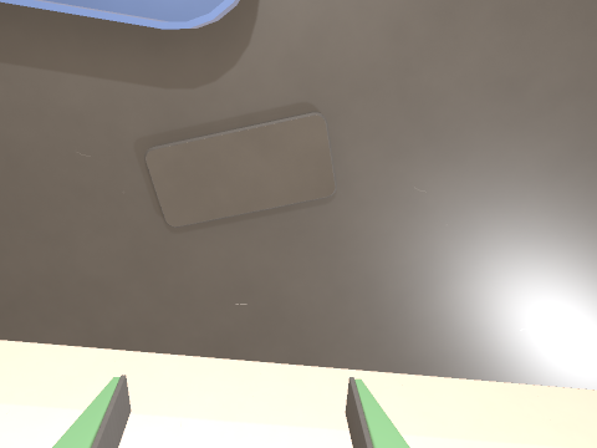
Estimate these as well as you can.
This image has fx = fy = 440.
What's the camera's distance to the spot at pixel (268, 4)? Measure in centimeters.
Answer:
31.4 cm
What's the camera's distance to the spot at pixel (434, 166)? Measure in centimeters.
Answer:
37.6 cm
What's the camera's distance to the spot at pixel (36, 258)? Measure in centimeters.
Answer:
38.0 cm
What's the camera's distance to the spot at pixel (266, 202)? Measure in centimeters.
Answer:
36.8 cm
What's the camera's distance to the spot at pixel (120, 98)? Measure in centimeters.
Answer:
33.1 cm
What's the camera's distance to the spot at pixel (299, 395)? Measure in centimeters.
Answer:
82.7 cm
